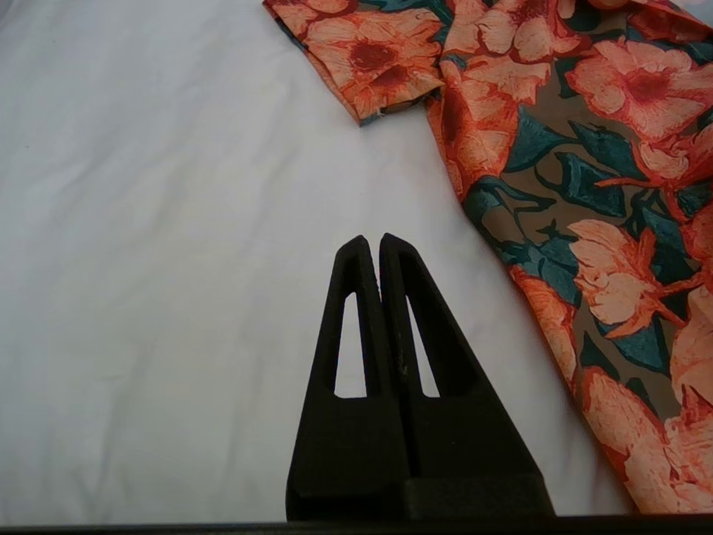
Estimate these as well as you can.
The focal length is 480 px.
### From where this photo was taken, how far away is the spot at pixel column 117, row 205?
approximately 31.6 cm

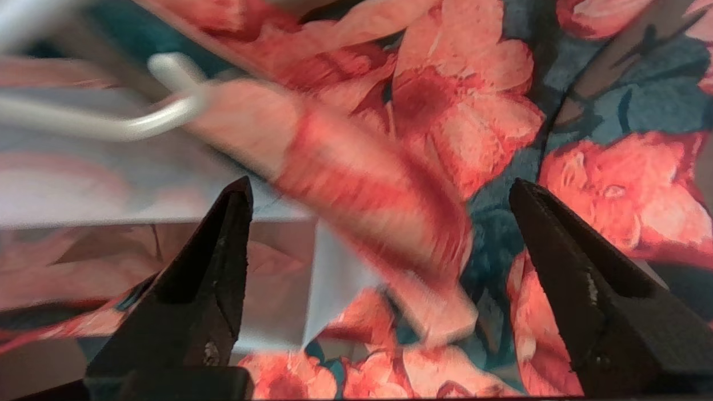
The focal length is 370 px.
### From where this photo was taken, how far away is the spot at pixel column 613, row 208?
approximately 15.6 cm

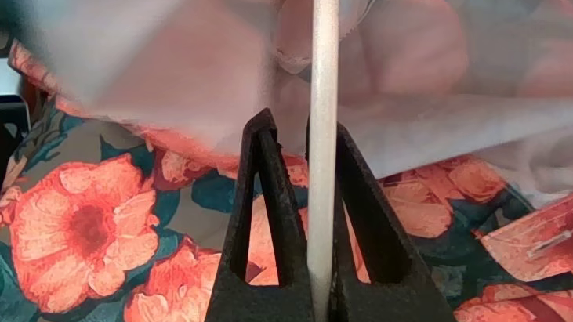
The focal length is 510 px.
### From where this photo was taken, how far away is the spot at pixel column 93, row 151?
approximately 33.8 cm

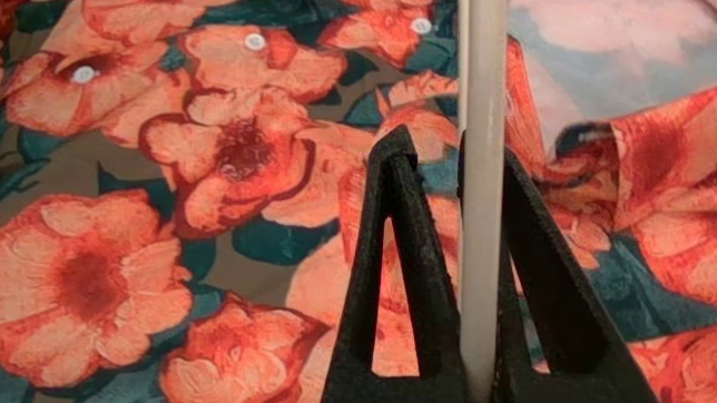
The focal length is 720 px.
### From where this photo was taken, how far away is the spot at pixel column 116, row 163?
approximately 39.0 cm

